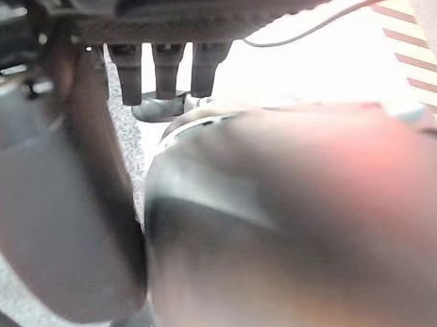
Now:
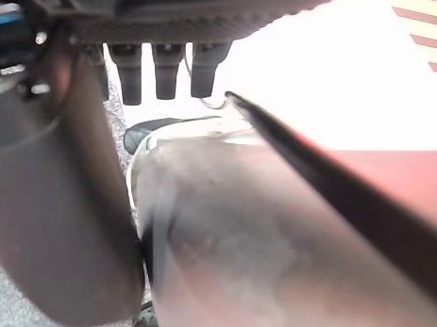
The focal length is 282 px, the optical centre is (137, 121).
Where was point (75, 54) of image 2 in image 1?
on the gripper
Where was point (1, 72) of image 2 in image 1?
on the gripper
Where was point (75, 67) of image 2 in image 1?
on the gripper
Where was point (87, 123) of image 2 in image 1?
on the gripper
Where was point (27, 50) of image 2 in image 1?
on the gripper
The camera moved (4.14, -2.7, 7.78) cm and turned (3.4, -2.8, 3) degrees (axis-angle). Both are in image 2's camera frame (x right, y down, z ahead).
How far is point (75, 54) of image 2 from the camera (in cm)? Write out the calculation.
Match in image 1: it moves with the camera, so can't triangulate
Depth ≈ 6.6 cm
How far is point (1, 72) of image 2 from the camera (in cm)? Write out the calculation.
Match in image 1: it moves with the camera, so can't triangulate
Depth ≈ 5.7 cm
